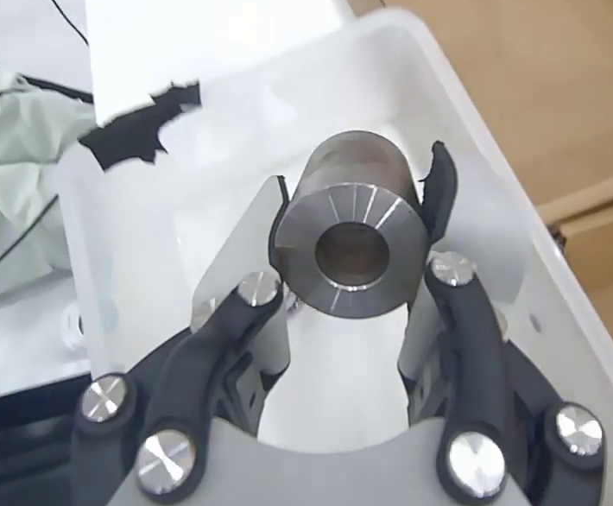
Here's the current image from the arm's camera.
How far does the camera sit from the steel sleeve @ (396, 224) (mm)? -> Approximately 100 millimetres.
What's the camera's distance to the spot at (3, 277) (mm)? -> The depth is 526 millimetres.
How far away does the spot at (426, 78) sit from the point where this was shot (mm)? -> Somewhere near 187 millimetres.
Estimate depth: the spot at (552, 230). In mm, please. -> The depth is 176 millimetres.
